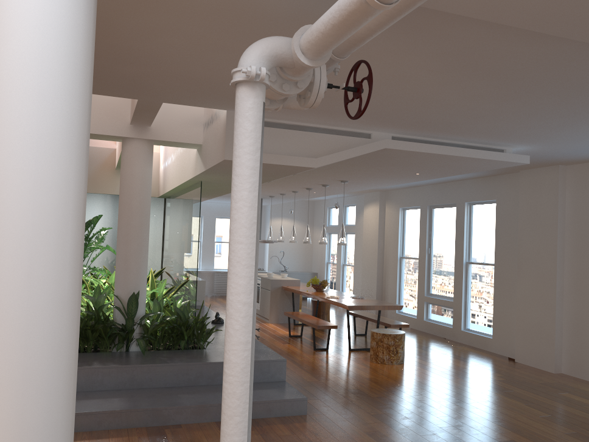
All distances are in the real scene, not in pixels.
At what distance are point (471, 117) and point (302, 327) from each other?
5.14 metres

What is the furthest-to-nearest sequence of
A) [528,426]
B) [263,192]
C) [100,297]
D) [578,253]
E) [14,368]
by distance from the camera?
1. [263,192]
2. [578,253]
3. [100,297]
4. [528,426]
5. [14,368]

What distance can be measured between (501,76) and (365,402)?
3347 mm

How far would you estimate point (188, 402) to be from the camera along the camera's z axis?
15.2 ft

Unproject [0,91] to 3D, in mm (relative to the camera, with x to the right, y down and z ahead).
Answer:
(-793, -350, 1446)

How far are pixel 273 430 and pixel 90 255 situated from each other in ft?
17.6

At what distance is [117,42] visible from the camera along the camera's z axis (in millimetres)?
3195

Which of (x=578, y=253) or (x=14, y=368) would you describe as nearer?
(x=14, y=368)

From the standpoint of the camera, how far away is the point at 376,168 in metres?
6.79

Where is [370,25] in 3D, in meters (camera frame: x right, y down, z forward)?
(0.28, -0.73, 2.02)

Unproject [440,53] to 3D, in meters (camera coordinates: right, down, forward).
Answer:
(0.86, -0.98, 3.19)

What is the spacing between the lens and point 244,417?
182 centimetres

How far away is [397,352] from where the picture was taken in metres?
7.12

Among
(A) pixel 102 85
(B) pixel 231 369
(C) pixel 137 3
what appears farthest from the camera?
(A) pixel 102 85

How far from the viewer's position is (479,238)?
885 centimetres

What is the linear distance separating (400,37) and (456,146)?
311 cm

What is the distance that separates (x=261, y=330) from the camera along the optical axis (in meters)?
9.31

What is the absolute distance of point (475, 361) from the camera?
297 inches

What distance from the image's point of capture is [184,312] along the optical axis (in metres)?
5.87

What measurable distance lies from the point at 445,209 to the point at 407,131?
4.62 m

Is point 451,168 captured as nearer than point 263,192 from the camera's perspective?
Yes

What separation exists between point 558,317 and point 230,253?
254 inches

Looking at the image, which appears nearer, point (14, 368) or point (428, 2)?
point (14, 368)
